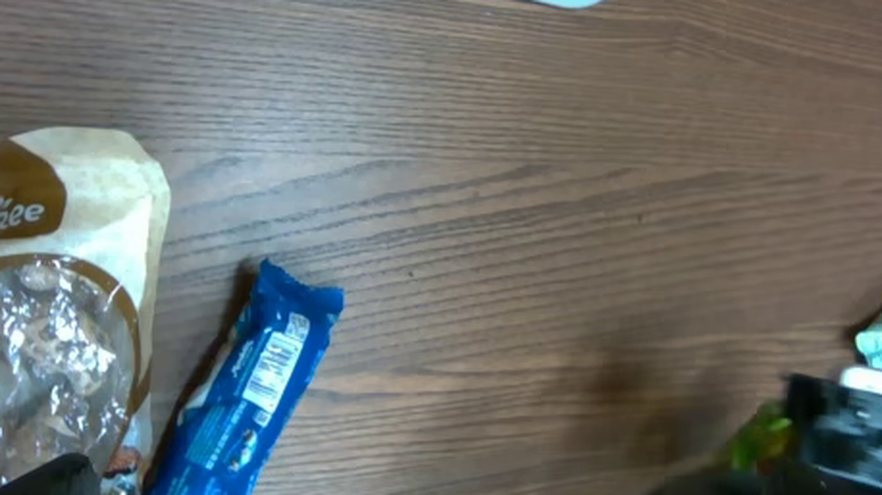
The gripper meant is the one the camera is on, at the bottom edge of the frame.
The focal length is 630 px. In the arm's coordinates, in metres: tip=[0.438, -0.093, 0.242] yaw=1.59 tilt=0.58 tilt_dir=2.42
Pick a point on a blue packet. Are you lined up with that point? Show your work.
Blue packet: pixel (235, 413)
Where the gripper would land: (224, 315)
Gap right in the picture ≈ 0.001 m
Gap up in the picture ≈ -0.042 m
Picture right, in the arm's axes = (cos(yaw), sin(yaw)) = (cos(1.59), sin(1.59)) = (-0.019, 1.000)
Picture up, in the arm's axes = (-sin(yaw), cos(yaw)) = (-1.000, -0.019)
Move = gap right × picture right + gap up × picture up = 0.001 × (-0.019, 1.000) + (-0.042) × (-1.000, -0.019) = (0.042, 0.002) m
Target = tip + move = (0.438, -0.093) + (0.042, 0.002) = (0.480, -0.091) m
Distance to move = √(0.042² + 0.002²) = 0.042 m
Lined up (within 0.02 m)? 0.042 ≥ 0.02, so no
